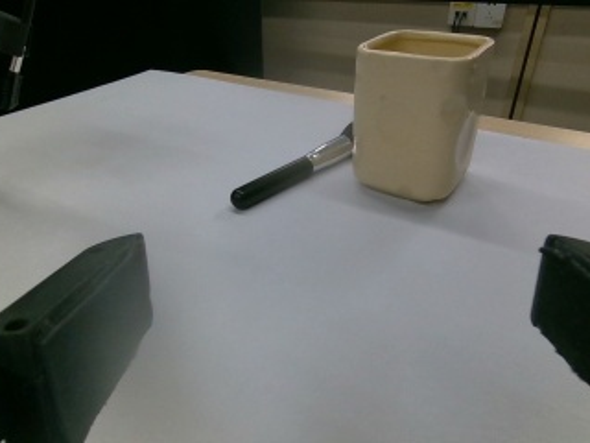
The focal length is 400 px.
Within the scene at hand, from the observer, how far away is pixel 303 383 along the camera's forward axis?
190 mm

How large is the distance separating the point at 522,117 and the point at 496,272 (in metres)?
1.398

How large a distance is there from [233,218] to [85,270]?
9.21 inches

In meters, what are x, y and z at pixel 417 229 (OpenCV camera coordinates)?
(0.088, 0.006, 0.283)

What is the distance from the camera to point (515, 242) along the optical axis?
265 millimetres

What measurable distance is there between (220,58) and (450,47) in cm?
112.8

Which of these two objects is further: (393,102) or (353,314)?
(393,102)

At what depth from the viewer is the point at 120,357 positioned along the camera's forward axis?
0.252 ft

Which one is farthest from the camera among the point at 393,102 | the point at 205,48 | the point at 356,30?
the point at 356,30

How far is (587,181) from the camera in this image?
1.062ft

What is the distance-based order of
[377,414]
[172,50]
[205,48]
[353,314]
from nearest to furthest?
[377,414], [353,314], [172,50], [205,48]

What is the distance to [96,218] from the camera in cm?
31.6

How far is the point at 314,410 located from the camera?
0.586ft

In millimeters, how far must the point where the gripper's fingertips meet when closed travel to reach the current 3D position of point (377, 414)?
104

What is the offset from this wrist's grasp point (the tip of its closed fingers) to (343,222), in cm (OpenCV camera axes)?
(2.5, -0.5, 18.3)

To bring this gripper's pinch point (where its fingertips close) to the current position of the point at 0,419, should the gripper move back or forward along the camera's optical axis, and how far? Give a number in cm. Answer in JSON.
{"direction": "back", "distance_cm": 5.3}

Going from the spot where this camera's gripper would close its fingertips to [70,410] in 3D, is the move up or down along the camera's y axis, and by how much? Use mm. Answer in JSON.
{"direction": "down", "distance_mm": 24}

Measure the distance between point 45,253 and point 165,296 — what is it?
107 mm

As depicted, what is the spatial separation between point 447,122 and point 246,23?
49.35 inches

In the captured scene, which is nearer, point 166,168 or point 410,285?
point 410,285

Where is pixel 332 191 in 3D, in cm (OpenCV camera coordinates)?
(3.2, -2.5, 33.2)

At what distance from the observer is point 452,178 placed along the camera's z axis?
0.971 ft

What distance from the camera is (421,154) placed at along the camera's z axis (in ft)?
0.921

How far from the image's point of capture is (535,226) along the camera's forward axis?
0.913 feet

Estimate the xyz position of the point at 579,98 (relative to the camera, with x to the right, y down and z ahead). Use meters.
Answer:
(0.931, -0.401, 1.276)

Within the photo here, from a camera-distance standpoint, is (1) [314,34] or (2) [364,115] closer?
(2) [364,115]

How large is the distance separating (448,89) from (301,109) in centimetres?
26.4
